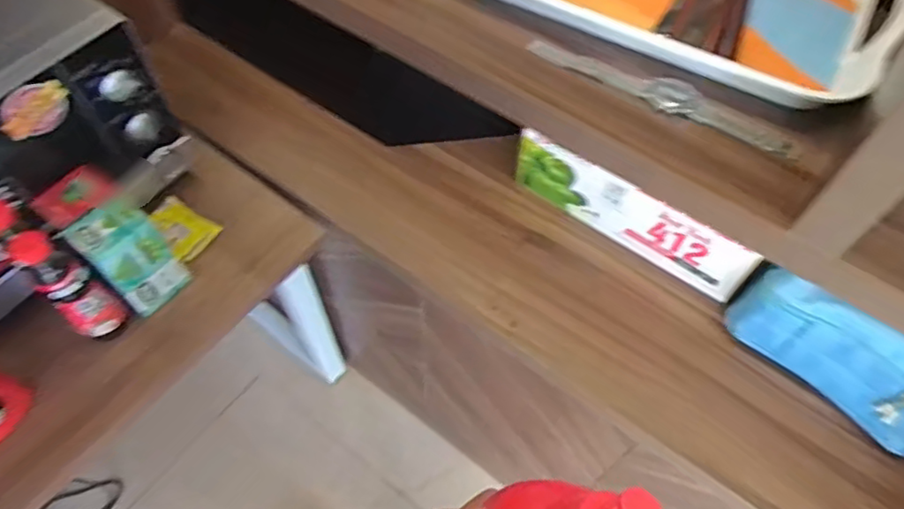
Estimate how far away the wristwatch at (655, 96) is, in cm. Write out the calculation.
Endpoints: (527, 43), (799, 148)
True size ≈ 22.5 cm
Size in the image = √((799 − 527)² + (148 − 43)²) = 292 px
Focal length ≈ 610 px
Distance = focal length × true size ÷ size in the image = 610 × 22.5 ÷ 292 = 47.0 cm
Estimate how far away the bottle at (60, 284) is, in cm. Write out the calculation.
Endpoints: (17, 232), (117, 333)
True size ≈ 16.7 cm
Size in the image = √((117 − 17)² + (333 − 232)²) = 142 px
Distance = focal length × true size ÷ size in the image = 610 × 16.7 ÷ 142 = 71.7 cm
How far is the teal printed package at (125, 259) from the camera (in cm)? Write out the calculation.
Endpoints: (88, 212), (173, 297)
True size ≈ 14.9 cm
Size in the image = √((173 − 88)² + (297 − 212)²) = 120 px
Distance = focal length × true size ÷ size in the image = 610 × 14.9 ÷ 120 = 75.7 cm
